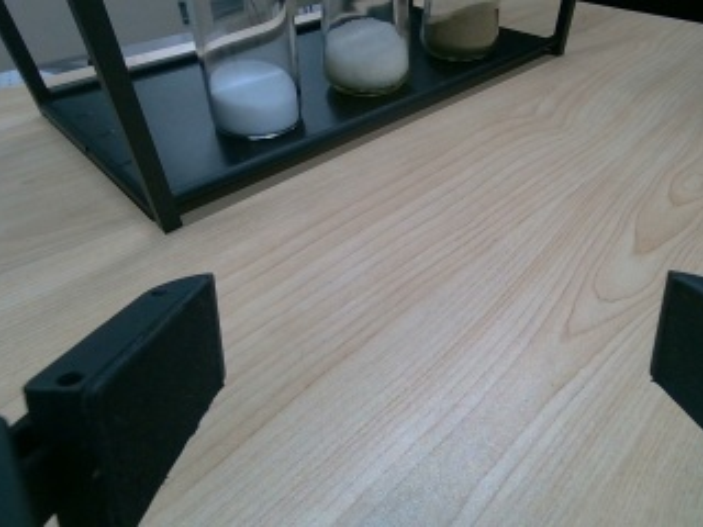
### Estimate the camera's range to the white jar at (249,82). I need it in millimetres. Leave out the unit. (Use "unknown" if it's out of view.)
275

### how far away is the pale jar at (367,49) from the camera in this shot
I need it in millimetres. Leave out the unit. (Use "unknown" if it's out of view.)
327

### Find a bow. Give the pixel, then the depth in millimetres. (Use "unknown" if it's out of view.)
unknown

